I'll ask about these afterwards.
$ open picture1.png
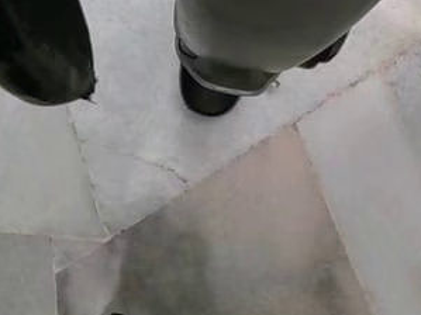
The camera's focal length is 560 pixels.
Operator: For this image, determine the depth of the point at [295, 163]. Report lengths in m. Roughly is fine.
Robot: 0.62 metres.
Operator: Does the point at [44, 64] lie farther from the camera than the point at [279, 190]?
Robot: no
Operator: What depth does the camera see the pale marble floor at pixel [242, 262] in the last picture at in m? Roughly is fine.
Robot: I'd estimate 0.61 metres.
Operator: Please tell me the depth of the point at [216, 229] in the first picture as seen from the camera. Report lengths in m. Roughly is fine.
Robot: The camera is 0.61 metres from the point at [216, 229] in the first picture.
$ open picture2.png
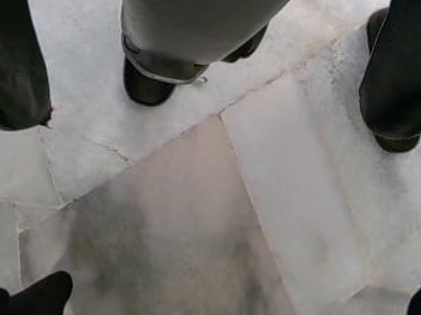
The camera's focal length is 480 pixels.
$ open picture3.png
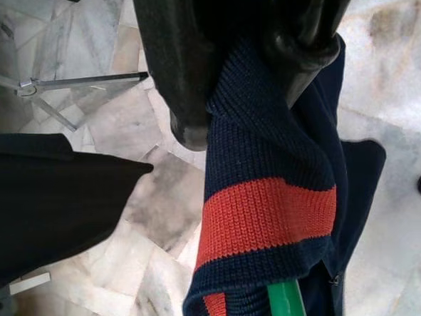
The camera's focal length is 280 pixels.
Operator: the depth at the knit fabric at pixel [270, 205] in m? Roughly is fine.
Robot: 0.06 metres.
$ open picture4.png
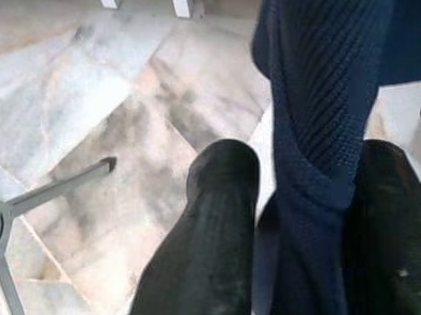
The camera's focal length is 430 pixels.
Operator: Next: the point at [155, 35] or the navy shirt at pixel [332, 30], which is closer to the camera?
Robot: the navy shirt at pixel [332, 30]
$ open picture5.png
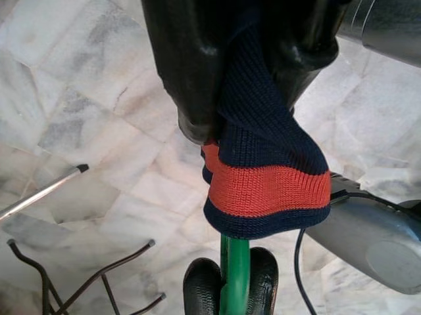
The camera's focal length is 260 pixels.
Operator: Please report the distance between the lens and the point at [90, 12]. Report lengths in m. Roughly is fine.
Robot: Somewhere near 0.73 metres.
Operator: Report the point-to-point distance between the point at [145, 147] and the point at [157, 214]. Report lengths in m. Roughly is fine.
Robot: Straight line: 0.32 metres.
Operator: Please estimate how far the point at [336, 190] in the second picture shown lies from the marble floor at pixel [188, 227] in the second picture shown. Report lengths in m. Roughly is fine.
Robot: Roughly 0.21 metres in a straight line.
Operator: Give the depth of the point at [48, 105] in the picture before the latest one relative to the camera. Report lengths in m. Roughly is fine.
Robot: About 1.00 metres from the camera.
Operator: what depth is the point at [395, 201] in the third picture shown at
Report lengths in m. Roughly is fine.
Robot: The point at [395, 201] in the third picture shown sits about 0.66 metres away.
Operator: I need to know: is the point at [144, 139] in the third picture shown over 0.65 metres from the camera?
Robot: yes
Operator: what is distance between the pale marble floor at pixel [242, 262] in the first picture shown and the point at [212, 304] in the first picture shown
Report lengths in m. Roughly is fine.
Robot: My estimate is 0.06 metres.
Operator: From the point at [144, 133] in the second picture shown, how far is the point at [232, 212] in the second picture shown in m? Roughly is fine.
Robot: I get 0.15 metres.
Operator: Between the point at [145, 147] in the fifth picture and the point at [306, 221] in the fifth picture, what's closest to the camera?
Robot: The point at [306, 221] in the fifth picture is closer.
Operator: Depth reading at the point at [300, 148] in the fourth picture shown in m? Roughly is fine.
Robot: Somewhere near 0.07 metres.
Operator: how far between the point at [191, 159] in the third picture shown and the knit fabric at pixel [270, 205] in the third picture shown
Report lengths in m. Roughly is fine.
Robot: They're about 0.88 metres apart.
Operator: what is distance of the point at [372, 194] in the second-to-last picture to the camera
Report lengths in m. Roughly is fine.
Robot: Roughly 0.07 metres.
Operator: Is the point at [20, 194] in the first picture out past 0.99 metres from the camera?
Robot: no
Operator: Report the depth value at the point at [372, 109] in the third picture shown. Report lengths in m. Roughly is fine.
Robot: 0.70 metres.
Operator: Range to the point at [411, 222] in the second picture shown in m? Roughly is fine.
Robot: Roughly 0.67 metres from the viewpoint.
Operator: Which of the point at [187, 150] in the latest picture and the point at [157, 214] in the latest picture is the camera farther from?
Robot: The point at [157, 214] in the latest picture.
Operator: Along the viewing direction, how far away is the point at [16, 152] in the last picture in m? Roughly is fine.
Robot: 0.93 metres or so.
